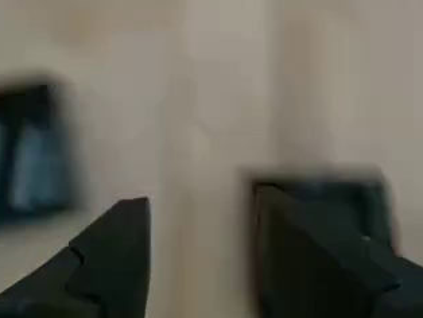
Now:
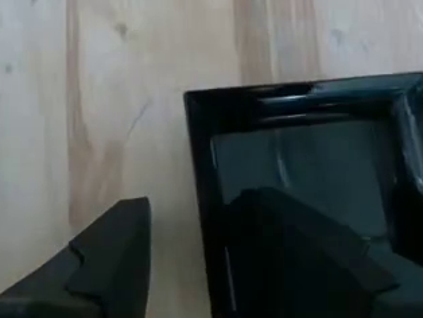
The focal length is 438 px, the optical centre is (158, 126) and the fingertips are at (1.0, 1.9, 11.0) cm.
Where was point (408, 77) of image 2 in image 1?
[374, 177]
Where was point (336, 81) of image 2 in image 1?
[332, 175]
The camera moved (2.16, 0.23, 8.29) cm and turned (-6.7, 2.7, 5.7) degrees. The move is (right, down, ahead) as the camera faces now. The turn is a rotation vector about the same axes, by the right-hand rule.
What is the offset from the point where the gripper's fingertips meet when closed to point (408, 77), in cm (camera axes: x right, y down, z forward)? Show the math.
Same point in image 1: (374, 177)
Lens distortion: small
Corrected for the turn = (374, 177) rotated by (6.7, -2.7, -5.7) degrees = (349, 105)
Parallax in x = 349 - 408 = -59 px
Pixels from centre = 349 - 158 = 191 px
Depth = (focal length * move right - pixels from centre * move ahead) / parallax = (438 * 2.16 - 191 * 8.29) / (-59) = (946.08 - 1583.39) / (-59) = -637.31 / (-59) = 10.8 cm
Right of the camera = (x - centre x) * depth / focal length = (408 - 158) * 10.8 / 438 = 6.2 cm
Down from the camera = (y - centre y) * depth / focal length = (77 - 126) * 10.8 / 438 = -1.2 cm
From the fingertips = (right, down, depth) - fingertips = (6.2, -1.2, 10.8) - (1.0, 1.9, 11.0) = (5.2, -3.1, -0.2) cm
Between the fingers? no
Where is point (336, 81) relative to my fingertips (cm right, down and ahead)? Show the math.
Same point in image 1: (332, 175)
Lens distortion: small
Corrected for the turn = (332, 175) rotated by (6.7, -2.7, -5.7) degrees = (309, 107)
Parallax in x = 309 - 336 = -27 px
Pixels from centre = 309 - 158 = 151 px
Depth = (focal length * move right - pixels from centre * move ahead) / parallax = (438 * 2.16 - 151 * 8.29) / (-27) = (946.08 - 1251.79) / (-27) = -305.71 / (-27) = 11.3 cm
Right of the camera = (x - centre x) * depth / focal length = (336 - 158) * 11.3 / 438 = 4.6 cm
Down from the camera = (y - centre y) * depth / focal length = (81 - 126) * 11.3 / 438 = -1.2 cm
From the fingertips = (right, down, depth) - fingertips = (4.6, -1.2, 11.3) - (1.0, 1.9, 11.0) = (3.6, -3.1, 0.3) cm
Between the fingers? no
